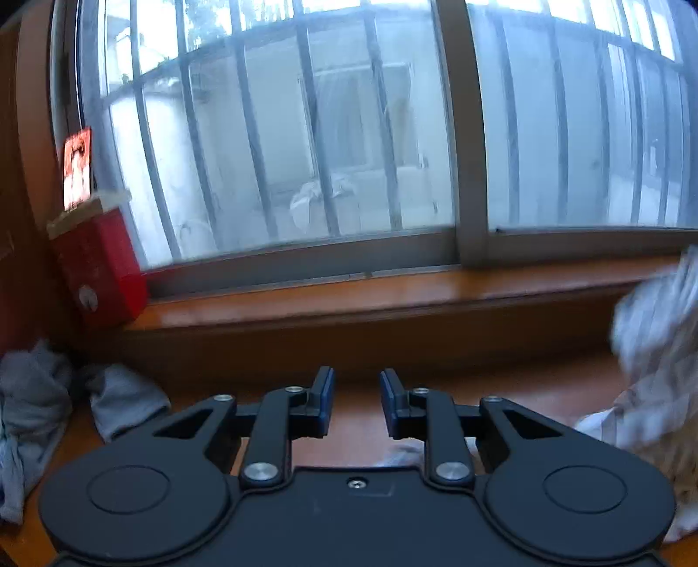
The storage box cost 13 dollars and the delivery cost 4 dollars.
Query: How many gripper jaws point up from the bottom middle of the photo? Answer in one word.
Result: Two
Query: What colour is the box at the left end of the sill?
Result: Red
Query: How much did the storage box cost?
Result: 13 dollars
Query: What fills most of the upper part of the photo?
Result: A window with bars
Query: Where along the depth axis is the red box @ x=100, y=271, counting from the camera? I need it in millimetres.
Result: 405 mm.
